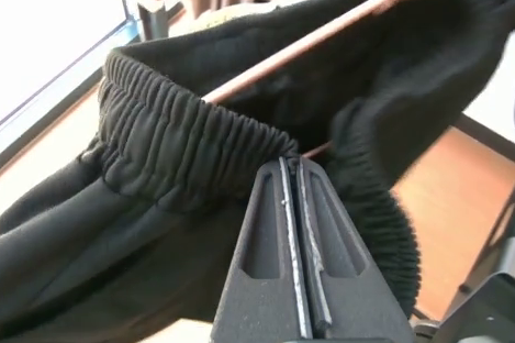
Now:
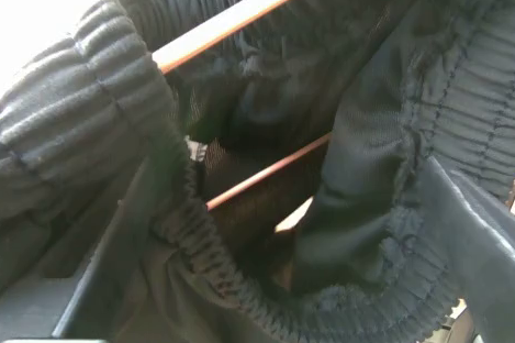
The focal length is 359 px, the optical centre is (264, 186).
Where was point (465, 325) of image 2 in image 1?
[449, 331]
